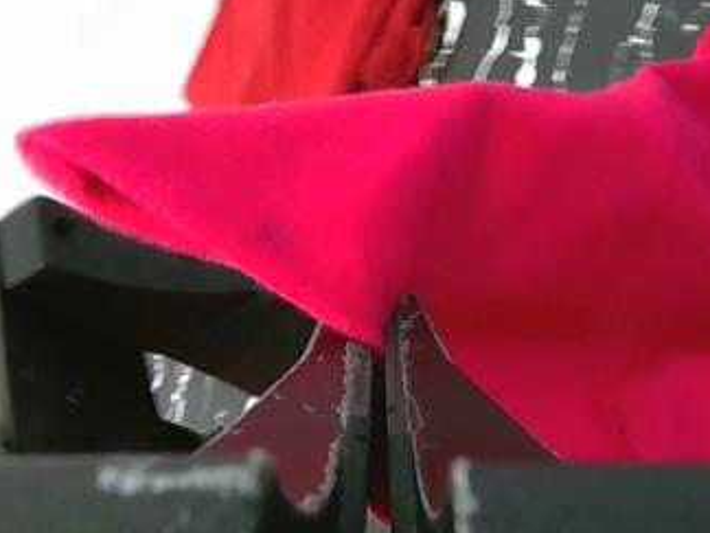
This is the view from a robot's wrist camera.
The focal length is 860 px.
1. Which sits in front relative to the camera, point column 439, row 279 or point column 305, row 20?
point column 439, row 279
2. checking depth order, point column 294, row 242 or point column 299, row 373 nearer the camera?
point column 299, row 373
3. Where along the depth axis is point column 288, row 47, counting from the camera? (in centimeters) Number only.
57.9
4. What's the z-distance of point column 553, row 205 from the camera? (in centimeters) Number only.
17.4
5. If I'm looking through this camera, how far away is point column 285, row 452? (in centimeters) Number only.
8.2
